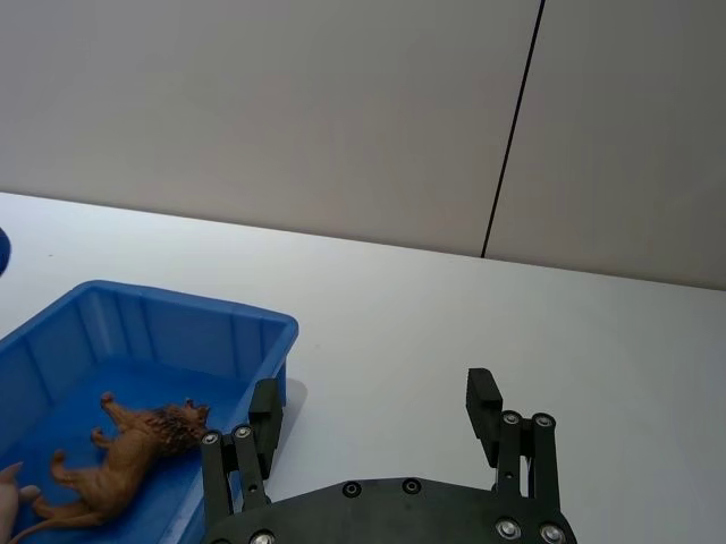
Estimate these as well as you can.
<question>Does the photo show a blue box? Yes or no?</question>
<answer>Yes</answer>
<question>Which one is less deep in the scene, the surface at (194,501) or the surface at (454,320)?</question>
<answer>The surface at (194,501)</answer>
